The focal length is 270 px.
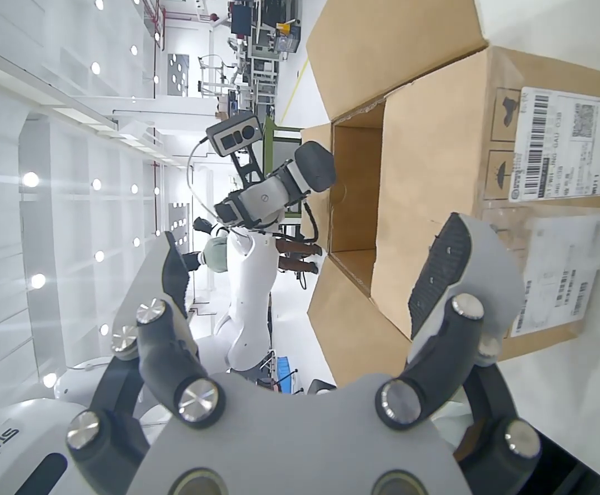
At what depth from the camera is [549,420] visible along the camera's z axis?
27.3 cm

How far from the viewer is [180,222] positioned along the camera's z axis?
7081 millimetres

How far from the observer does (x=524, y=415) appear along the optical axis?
0.303 m

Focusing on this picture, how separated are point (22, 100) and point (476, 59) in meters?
5.842

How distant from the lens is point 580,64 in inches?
7.71

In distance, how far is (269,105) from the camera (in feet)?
19.102

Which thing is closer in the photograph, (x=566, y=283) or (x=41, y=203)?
(x=566, y=283)

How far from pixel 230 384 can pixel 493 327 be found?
0.241ft

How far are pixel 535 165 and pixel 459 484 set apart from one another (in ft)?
0.692

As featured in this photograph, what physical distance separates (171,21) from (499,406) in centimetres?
870.6

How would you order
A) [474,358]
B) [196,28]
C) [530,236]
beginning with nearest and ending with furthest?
[474,358]
[530,236]
[196,28]

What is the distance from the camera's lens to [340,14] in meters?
0.258

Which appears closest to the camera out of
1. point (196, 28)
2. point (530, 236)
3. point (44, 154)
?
point (530, 236)

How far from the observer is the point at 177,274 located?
0.340ft

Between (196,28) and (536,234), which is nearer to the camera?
(536,234)

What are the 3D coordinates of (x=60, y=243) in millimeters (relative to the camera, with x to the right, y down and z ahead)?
(-4037, -55, 4443)

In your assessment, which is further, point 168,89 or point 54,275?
point 168,89

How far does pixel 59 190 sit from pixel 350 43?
586.3cm

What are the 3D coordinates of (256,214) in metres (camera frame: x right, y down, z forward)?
(-0.056, -0.040, 0.326)

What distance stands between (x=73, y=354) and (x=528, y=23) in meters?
6.501

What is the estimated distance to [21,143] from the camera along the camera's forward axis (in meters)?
3.657

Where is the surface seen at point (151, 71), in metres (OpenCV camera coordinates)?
(-3.734, -4.328, 6.146)

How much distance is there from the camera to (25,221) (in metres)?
3.837
